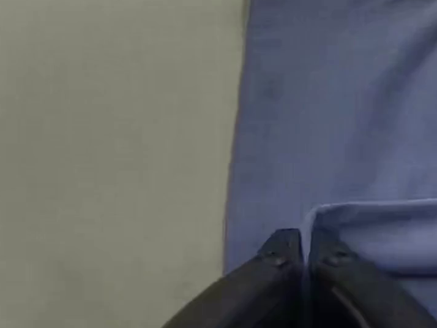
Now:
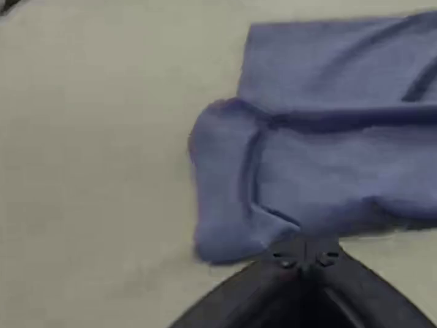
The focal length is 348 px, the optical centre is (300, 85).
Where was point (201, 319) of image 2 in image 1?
on the gripper
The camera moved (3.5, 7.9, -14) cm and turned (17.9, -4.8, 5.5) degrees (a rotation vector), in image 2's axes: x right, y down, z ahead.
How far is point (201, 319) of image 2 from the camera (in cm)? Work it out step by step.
In image 1: it moves with the camera, so can't triangulate
Depth ≈ 6.8 cm
